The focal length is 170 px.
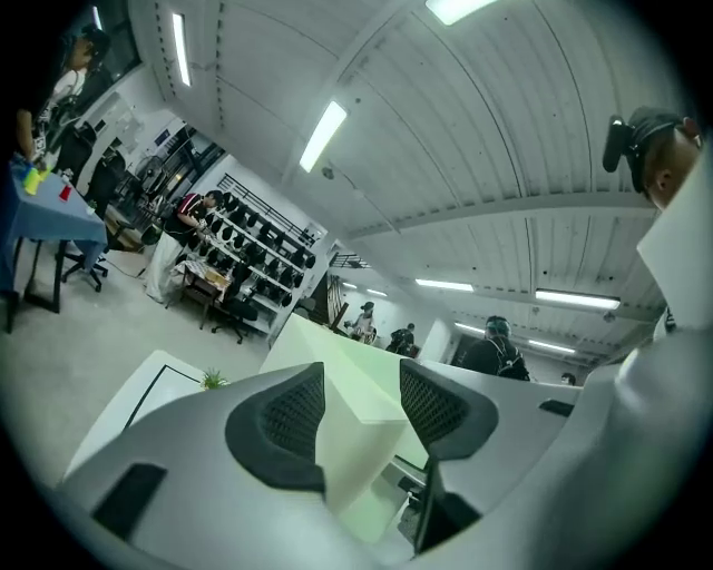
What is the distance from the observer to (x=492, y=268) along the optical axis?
2405 mm

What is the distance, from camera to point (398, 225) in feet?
8.814

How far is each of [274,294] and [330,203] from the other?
6.942 feet

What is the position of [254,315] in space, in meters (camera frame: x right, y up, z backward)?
(-1.579, -0.532, -2.282)

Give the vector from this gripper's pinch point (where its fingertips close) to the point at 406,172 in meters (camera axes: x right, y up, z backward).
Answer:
(0.563, 1.377, -1.694)

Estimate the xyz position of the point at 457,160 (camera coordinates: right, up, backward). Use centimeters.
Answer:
(98.8, 120.8, -134.1)

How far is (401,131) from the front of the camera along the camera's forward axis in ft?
4.445

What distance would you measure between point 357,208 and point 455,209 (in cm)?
176.5

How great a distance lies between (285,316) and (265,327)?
0.513m

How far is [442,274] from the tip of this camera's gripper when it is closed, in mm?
3863

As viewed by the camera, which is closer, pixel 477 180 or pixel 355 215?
pixel 477 180

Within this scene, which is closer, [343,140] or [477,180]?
[477,180]

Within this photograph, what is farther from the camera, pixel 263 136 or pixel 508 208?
pixel 263 136

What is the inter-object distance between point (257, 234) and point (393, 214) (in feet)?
7.722

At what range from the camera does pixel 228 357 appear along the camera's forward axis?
1570 millimetres

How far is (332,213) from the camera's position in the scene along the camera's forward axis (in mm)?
3628

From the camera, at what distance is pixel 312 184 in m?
2.940

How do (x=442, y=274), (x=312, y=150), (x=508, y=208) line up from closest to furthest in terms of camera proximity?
(x=508, y=208)
(x=312, y=150)
(x=442, y=274)

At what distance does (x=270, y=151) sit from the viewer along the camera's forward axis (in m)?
2.465

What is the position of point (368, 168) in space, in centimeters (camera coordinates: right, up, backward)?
(12.3, 151.9, -203.5)

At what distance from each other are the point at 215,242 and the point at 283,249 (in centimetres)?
115.8

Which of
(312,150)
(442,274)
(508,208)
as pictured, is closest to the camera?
(508,208)

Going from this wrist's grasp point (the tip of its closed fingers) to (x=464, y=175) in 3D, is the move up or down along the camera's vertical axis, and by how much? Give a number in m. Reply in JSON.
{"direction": "up", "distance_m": 1.170}

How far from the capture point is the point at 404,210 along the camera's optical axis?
2447mm

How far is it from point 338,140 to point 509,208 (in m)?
2.149

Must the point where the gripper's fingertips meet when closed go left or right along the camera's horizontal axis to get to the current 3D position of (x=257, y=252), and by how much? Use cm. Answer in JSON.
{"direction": "left", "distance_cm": 169.3}

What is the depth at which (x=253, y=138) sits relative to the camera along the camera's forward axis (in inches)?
87.61
